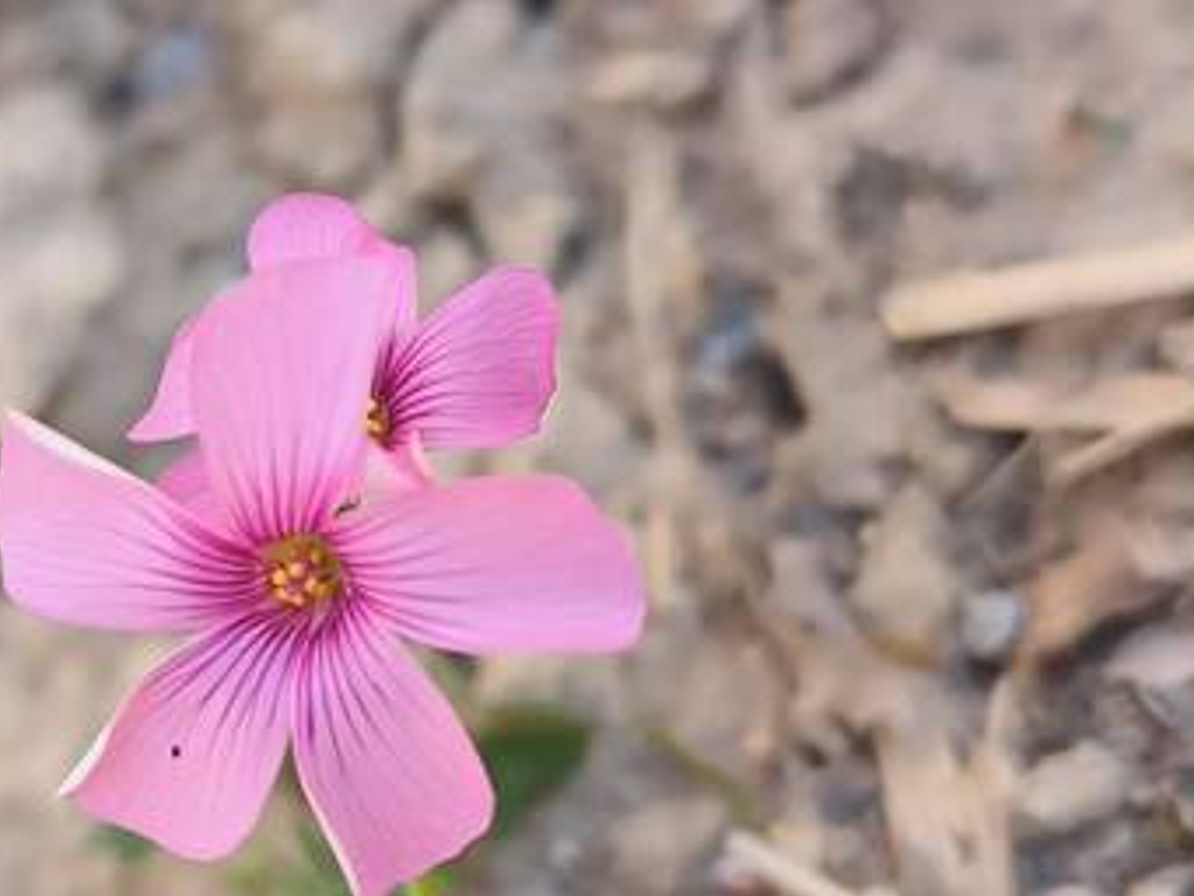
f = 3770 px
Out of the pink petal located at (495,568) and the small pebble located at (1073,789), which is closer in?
pink petal

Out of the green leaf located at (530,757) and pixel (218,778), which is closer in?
pixel (218,778)

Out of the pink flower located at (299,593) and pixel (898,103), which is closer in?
pink flower located at (299,593)

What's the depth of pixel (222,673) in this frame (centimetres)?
14.3

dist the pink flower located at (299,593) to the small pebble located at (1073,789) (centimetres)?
4.1

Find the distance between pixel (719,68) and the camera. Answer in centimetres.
19.3

